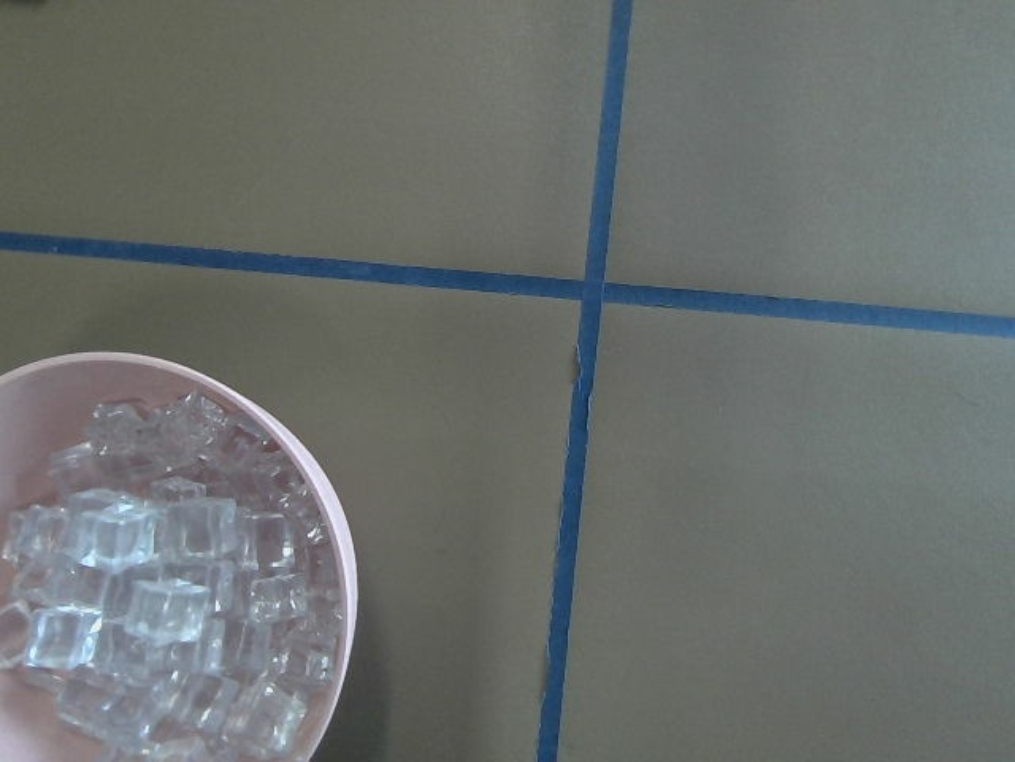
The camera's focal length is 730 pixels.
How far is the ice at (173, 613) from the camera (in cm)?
31.6
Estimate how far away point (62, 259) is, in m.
0.397
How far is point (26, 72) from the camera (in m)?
0.403
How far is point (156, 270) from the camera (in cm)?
39.2
